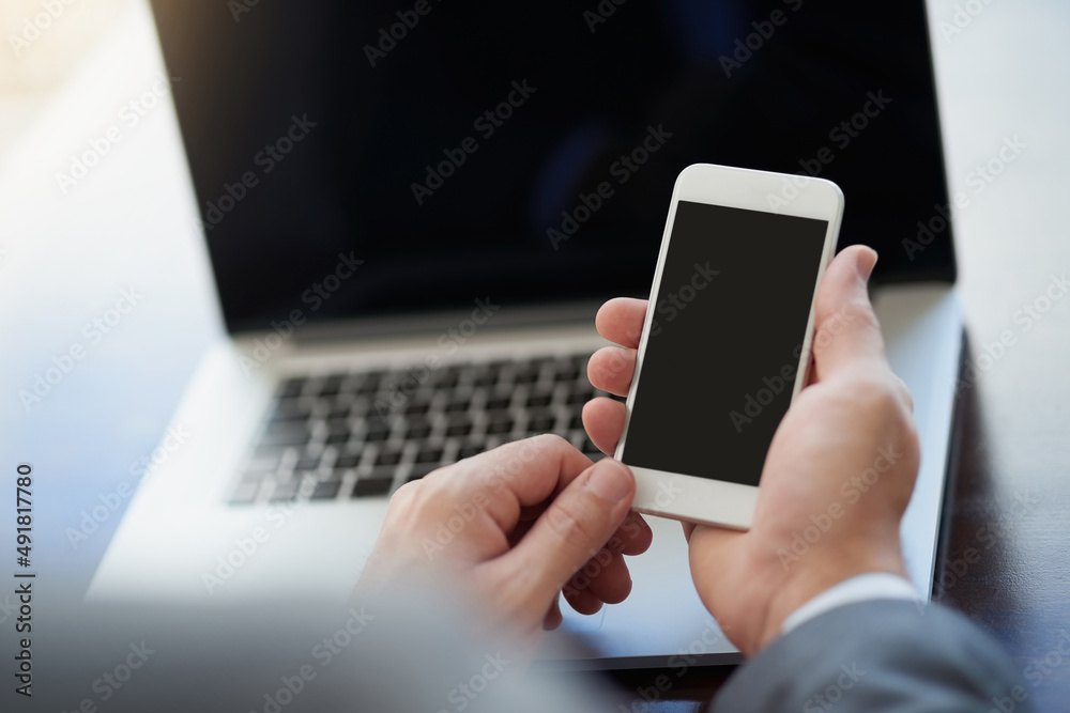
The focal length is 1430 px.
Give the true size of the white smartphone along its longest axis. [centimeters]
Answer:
14.2
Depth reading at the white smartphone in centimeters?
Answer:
57.3
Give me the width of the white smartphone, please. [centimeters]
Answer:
6.6
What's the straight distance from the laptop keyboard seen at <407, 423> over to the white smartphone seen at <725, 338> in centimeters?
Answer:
19.2
